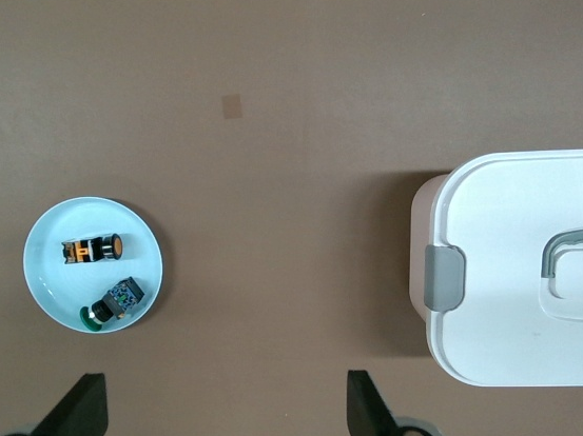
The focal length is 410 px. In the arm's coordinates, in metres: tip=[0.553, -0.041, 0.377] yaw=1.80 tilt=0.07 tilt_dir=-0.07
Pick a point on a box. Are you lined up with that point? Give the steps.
Box: pixel (516, 266)
Where the gripper would land: (253, 227)
Error right in the image: about 0.257 m
Error up in the image: about -0.018 m
Image right, in the arm's axes = (cos(yaw), sin(yaw)) = (cos(1.80), sin(1.80)) = (-0.227, 0.974)
Image up, in the arm's axes = (-sin(yaw), cos(yaw)) = (-0.974, -0.227)
Move = error right * image right + error up * image up = 0.257 * (-0.227, 0.974) + (-0.018) * (-0.974, -0.227) = (-0.041, 0.254) m
New position = tip + move = (0.553, -0.041) + (-0.041, 0.254) = (0.512, 0.213) m
Length of the move = sqrt((-0.041)^2 + 0.254^2) = 0.257 m
Lined up (within 0.02 m)? 0.257 >= 0.02, so no
